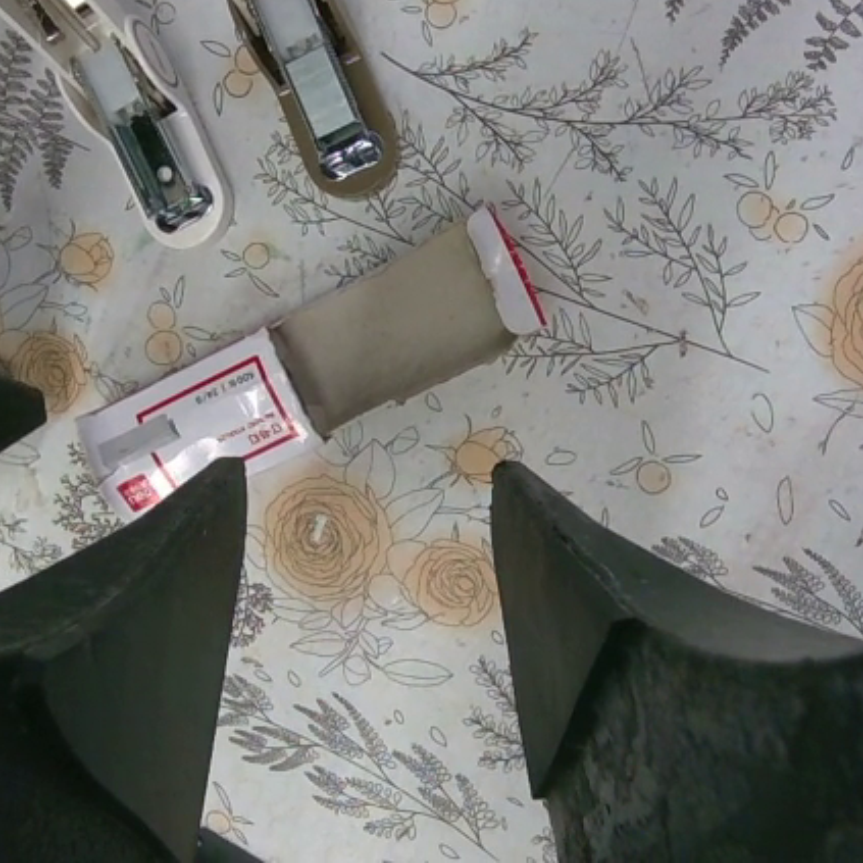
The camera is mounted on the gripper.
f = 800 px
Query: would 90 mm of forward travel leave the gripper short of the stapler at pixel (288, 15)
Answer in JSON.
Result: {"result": true}
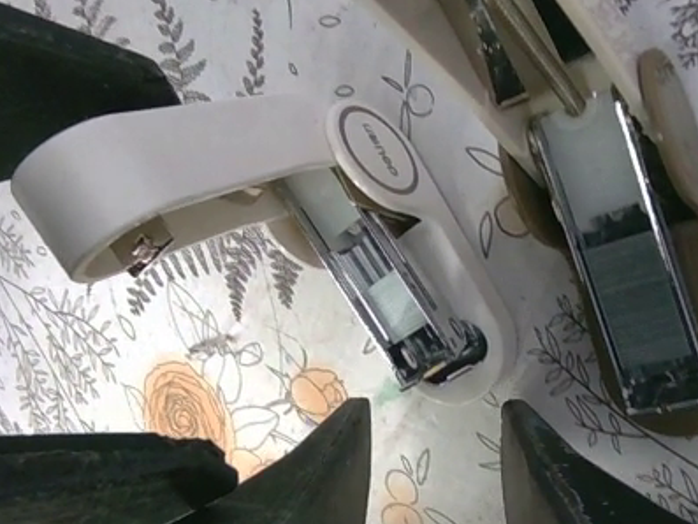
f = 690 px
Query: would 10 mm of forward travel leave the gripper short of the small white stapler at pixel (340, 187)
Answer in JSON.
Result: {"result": true}
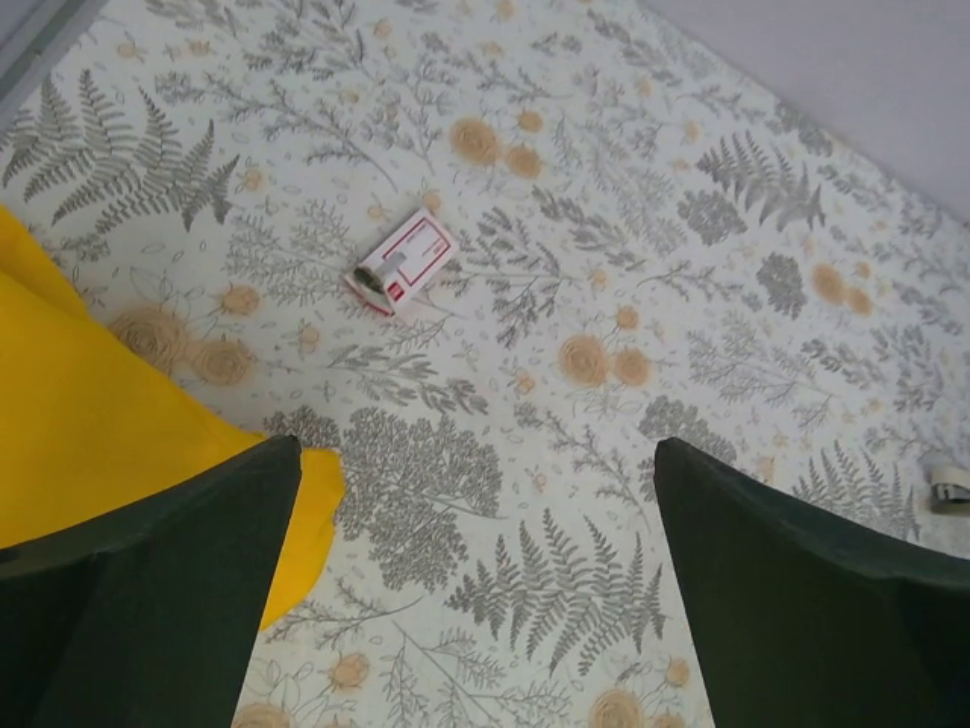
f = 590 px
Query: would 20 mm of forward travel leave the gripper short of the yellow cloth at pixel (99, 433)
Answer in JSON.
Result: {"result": true}
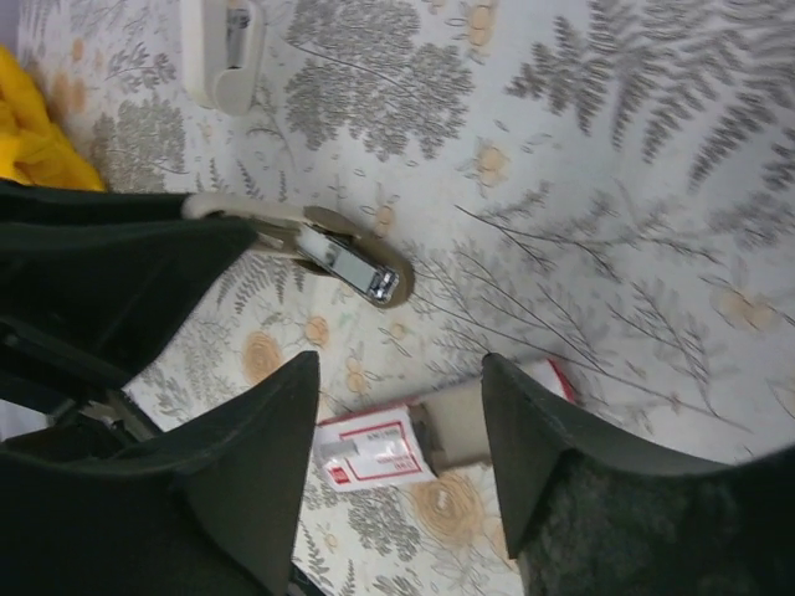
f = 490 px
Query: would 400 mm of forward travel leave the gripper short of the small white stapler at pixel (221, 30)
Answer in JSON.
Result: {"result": false}
